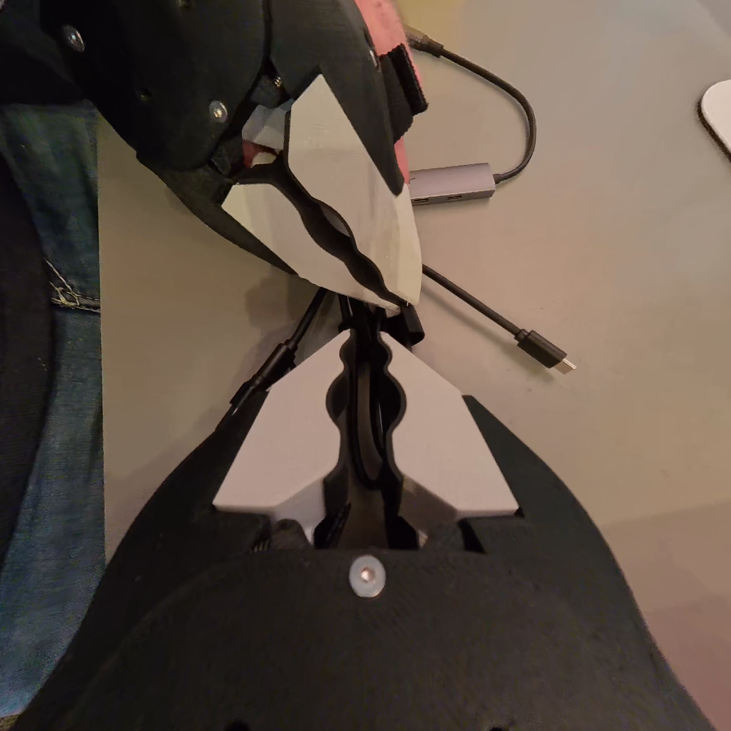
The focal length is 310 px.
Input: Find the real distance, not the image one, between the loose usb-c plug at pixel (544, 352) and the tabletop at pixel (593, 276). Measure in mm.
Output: Taking depth into account, the loose usb-c plug at pixel (544, 352) and the tabletop at pixel (593, 276) are 67 mm apart.
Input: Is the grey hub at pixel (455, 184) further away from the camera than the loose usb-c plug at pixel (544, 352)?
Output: yes
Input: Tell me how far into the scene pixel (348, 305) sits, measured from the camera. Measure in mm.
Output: Measured from the camera, pixel (348, 305) is 169 mm away.
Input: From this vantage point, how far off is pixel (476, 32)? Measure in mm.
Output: Looking through the camera, pixel (476, 32) is about 236 mm away.
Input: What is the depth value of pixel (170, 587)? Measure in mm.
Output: From the viewpoint of this photo, pixel (170, 587) is 51 mm away.
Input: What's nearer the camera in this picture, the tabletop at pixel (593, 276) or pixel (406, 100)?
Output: Between the tabletop at pixel (593, 276) and pixel (406, 100), the one more in the foreground is pixel (406, 100).
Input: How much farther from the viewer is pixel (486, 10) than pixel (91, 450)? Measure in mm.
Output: The difference in camera distance, pixel (486, 10) minus pixel (91, 450), is 46 mm.
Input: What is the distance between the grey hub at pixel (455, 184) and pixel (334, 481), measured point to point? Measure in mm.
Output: The direct distance between the grey hub at pixel (455, 184) and pixel (334, 481) works out to 191 mm.
